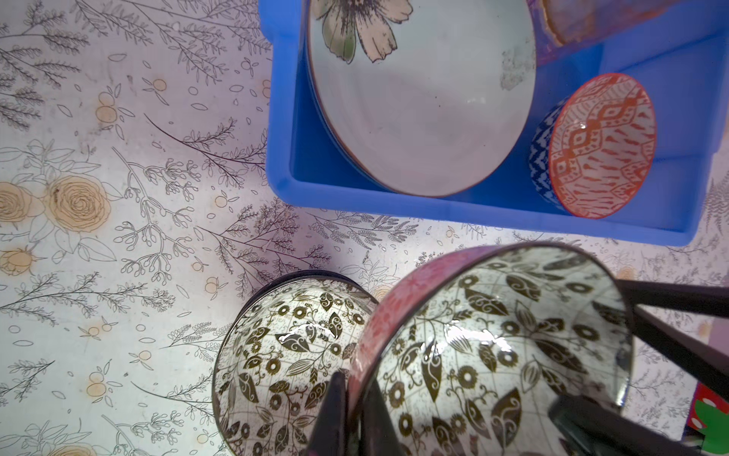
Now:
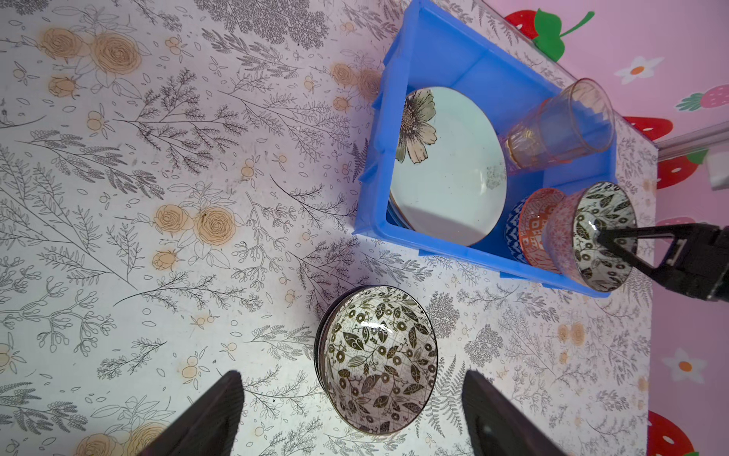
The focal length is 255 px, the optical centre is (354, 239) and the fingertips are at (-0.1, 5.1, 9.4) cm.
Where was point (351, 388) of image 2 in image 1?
[289, 405]
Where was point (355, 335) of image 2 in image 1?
[295, 334]
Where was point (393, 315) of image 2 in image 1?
[345, 306]
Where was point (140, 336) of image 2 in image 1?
[17, 359]
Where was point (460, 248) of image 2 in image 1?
[435, 204]
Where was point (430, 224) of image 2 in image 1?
[400, 165]
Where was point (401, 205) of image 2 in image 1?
[351, 139]
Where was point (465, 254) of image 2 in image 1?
[444, 211]
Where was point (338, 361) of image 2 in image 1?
[269, 374]
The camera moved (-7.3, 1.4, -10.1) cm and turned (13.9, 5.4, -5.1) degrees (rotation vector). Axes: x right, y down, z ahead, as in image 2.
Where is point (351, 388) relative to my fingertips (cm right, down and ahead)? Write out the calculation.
Match in image 1: (289, 405)
Lens distortion: small
Without the rotation = (289, 405) rotated by (-13.9, -5.4, 5.1) degrees = (222, 511)
Disparity in x = 222 - 351 = -129 px
Pixels from centre = 222 - 354 = -132 px
Depth = (focal length × move right - pixels from centre × move ahead) / disparity = (255 × (-7.3) - (-132) × (-10.1)) / (-129) = (-1861.5 - 1333.2) / (-129) = -3194.7 / (-129) = 24.8 cm
Right of the camera ≈ -0.3 cm
Down from the camera ≈ 13.5 cm
From the fingertips = (right, down, depth) - fingertips = (-0.3, 13.5, 24.8) - (-0.1, 5.1, 9.4) = (-0.2, 8.4, 15.4) cm
Between the fingers? no
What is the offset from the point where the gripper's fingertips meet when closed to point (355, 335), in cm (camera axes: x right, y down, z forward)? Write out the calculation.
Match in image 1: (295, 334)
Lens distortion: small
Without the rotation = (295, 334) rotated by (-13.9, -5.4, 5.1) degrees = (246, 409)
Disparity in x = 246 - 355 = -109 px
Pixels from centre = 246 - 354 = -108 px
Depth = (focal length × move right - pixels from centre × move ahead) / disparity = (255 × (-7.3) - (-108) × (-10.1)) / (-109) = (-1861.5 - 1090.8) / (-109) = -2952.3 / (-109) = 27.1 cm
Right of the camera ≈ 0.1 cm
Down from the camera ≈ 9.5 cm
From the fingertips = (right, down, depth) - fingertips = (0.1, 9.5, 27.1) - (-0.1, 5.1, 9.4) = (0.2, 4.4, 17.7) cm
Between the fingers? no
